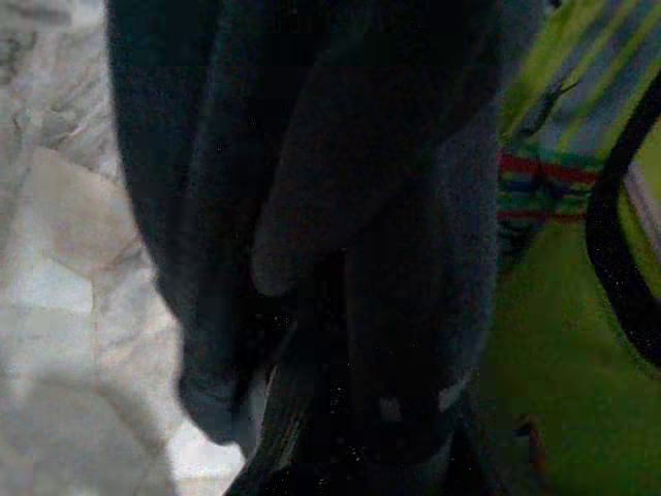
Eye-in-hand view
Depth comparison of point x=59, y=174 and point x=215, y=276: the farther is point x=59, y=174.
Point x=298, y=403 has a depth from the camera of 6.1 centimetres.
Of point x=121, y=429 and point x=278, y=371, the camera is farther from point x=121, y=429.
The 3D distance between point x=123, y=282 and point x=298, y=403 comes to 77.5 centimetres.
Judging by eye, point x=99, y=331 is 69.9 centimetres from the camera.
